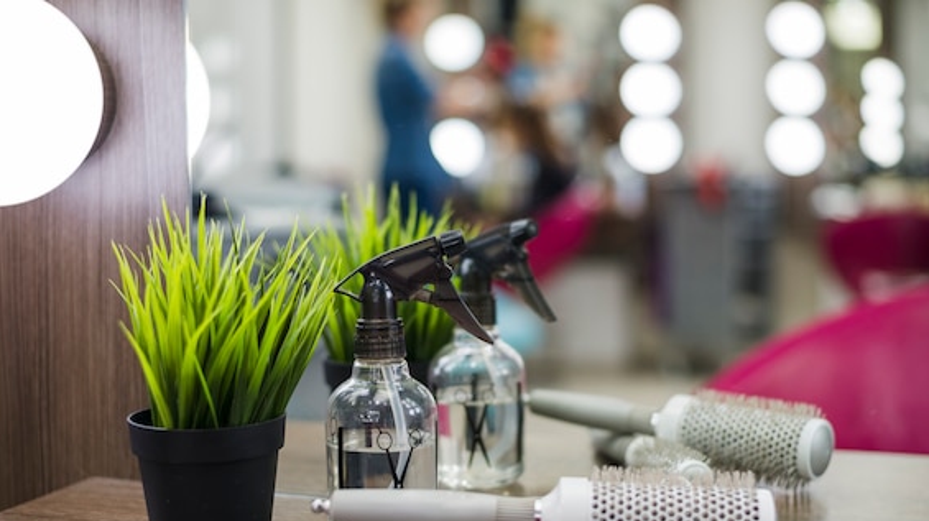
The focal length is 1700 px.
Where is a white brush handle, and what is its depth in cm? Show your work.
Position in the image: (472, 513)
Edge pixels: (311, 507), (591, 520)
Size in pixels = √((591 − 311)² + (520 − 507)²) = 280 px
Physical size ≈ 14.1 cm
Depth = focal length × physical size ÷ size in pixels = 1700 × 14.1 ÷ 280 = 85.6 cm
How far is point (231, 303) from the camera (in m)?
0.900
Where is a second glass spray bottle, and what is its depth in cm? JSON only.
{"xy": [385, 383], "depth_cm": 93.3}
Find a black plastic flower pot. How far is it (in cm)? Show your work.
Position in the image: (207, 485)
Edge pixels: (132, 447), (270, 516)
Size in pixels = √((270 − 132)² + (516 − 447)²) = 154 px
Physical size ≈ 8.1 cm
Depth = focal length × physical size ÷ size in pixels = 1700 × 8.1 ÷ 154 = 89.4 cm
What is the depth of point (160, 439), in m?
0.885
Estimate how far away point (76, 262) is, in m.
1.097
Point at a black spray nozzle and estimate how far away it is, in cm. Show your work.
Position in the image: (415, 280)
Edge pixels: (346, 276), (452, 285)
Size in pixels = √((452 − 346)² + (285 − 276)²) = 106 px
Physical size ≈ 5.7 cm
Depth = focal length × physical size ÷ size in pixels = 1700 × 5.7 ÷ 106 = 91.4 cm
